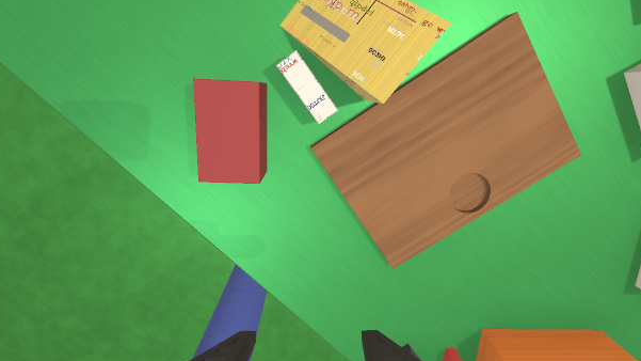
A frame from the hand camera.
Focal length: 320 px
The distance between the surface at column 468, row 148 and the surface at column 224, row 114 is 19.2 cm.
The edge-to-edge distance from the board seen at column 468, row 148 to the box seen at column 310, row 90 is 1.4 cm.
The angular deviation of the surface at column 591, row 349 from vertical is 0°.
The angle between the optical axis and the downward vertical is 16°.
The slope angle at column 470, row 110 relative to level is 0°.
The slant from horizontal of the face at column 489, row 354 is 90°.
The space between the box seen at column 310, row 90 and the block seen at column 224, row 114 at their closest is 1.5 cm.
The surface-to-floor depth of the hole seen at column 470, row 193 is 0.7 cm.
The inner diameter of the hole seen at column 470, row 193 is 3.6 cm.
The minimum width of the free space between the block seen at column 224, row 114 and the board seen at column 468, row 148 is 3.6 cm.
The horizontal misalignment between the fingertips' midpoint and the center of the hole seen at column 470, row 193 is 13.7 cm.
